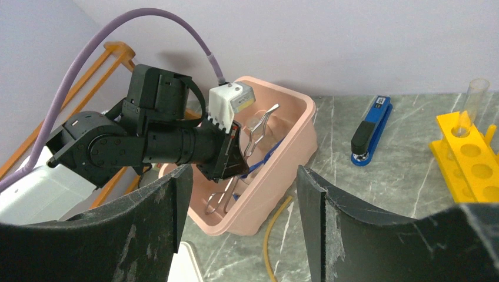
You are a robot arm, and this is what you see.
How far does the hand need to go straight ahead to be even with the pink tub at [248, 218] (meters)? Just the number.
0.104
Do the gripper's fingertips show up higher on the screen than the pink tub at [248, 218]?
yes
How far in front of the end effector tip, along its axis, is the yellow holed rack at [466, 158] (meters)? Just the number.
0.123
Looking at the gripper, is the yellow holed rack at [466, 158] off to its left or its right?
right
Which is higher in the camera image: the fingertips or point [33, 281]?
the fingertips
